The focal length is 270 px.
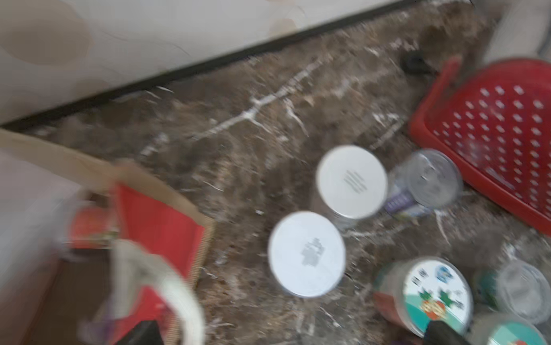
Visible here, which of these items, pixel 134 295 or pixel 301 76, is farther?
pixel 301 76

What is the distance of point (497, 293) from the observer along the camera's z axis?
313 millimetres

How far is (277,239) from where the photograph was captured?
0.288 metres

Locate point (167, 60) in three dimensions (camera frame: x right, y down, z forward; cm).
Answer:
(-18.1, -17.6, 47.4)

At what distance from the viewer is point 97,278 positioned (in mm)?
368

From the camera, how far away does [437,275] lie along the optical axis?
292 millimetres

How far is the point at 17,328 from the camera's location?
0.343 m

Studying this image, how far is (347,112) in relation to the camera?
45.3 centimetres

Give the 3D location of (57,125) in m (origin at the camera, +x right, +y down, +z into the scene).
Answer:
(-0.330, -0.066, 0.434)

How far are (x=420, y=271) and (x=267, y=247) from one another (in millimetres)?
197

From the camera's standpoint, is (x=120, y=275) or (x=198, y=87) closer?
(x=120, y=275)

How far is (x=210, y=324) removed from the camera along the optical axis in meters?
0.353

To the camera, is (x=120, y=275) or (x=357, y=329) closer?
(x=120, y=275)

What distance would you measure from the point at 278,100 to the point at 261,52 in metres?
0.097

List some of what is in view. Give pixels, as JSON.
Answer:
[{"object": "rope handle", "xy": [180, 305]}]

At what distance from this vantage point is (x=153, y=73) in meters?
0.484

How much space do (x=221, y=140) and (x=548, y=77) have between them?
400 millimetres

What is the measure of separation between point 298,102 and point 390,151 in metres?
0.170
